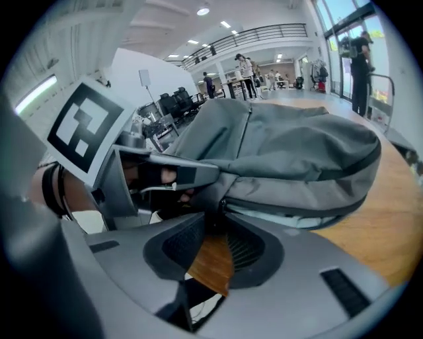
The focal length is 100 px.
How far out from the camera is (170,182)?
0.100 m

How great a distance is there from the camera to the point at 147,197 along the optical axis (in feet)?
0.387

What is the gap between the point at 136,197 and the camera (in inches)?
4.07

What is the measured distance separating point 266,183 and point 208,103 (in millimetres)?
268

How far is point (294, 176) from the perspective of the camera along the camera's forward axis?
0.119 metres

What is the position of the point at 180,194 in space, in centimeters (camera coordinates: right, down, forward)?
(-5.2, 4.7, 15.1)

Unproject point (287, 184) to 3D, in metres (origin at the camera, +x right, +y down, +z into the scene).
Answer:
(0.101, 0.027, 0.118)

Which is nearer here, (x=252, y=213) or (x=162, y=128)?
(x=252, y=213)

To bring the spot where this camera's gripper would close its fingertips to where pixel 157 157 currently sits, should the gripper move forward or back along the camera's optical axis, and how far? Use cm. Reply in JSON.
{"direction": "back", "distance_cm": 2.4}

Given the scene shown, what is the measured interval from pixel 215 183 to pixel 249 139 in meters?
0.128

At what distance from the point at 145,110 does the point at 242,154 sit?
10.752 ft

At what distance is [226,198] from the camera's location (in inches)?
5.33

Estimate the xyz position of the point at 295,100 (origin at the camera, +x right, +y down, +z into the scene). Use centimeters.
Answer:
(64.4, -50.8, 56.2)

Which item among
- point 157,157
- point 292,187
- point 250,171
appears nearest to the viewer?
point 157,157

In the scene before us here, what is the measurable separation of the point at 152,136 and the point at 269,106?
4.913 ft

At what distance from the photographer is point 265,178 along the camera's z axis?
13.9 centimetres

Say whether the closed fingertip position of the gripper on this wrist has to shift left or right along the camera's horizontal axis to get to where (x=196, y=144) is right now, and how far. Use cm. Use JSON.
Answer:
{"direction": "left", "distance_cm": 3.3}

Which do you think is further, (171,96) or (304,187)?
(171,96)

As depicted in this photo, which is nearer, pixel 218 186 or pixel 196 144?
pixel 218 186

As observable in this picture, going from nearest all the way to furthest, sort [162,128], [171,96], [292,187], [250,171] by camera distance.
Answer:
[292,187] → [250,171] → [162,128] → [171,96]

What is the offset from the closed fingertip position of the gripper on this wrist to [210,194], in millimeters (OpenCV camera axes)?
(3, -10, 39)

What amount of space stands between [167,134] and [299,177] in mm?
3320

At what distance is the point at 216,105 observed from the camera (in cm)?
26.2

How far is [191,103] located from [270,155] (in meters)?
3.739

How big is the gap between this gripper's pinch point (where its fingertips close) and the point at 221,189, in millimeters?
46

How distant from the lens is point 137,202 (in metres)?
0.097

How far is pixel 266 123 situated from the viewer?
0.231 m
